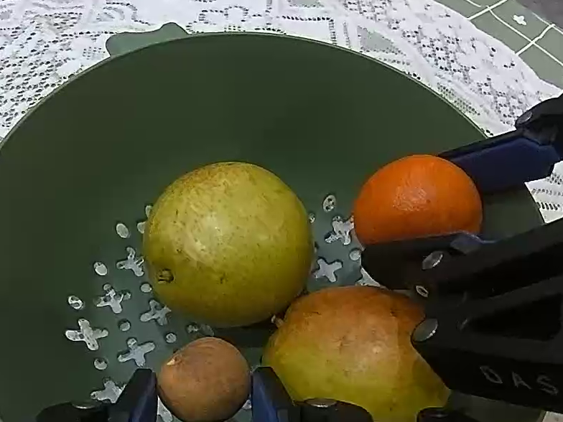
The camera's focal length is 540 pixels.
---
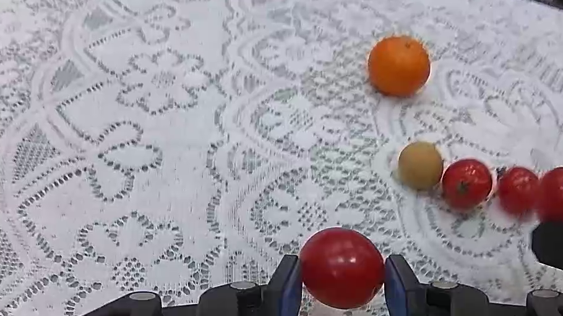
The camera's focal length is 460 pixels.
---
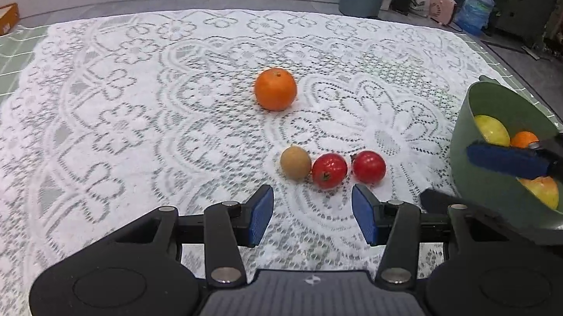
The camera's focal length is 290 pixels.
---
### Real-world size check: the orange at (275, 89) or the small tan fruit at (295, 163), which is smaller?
small tan fruit

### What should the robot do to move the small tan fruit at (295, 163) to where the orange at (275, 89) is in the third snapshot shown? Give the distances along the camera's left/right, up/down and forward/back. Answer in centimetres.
left: 2.2; up: 6.5; forward: 4.4

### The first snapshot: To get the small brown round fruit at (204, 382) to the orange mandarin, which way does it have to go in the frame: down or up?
up

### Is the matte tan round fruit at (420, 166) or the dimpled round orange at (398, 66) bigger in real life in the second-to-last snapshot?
dimpled round orange

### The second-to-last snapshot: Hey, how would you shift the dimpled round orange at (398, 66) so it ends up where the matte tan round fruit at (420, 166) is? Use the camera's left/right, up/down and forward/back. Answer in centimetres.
right: 0.7; down: 6.6; back: 4.8

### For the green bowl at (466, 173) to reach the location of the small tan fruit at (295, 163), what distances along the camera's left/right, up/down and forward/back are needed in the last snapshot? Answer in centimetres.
left: 16.2; up: 1.6; back: 1.3

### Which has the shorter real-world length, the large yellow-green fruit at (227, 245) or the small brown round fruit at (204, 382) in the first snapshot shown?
small brown round fruit

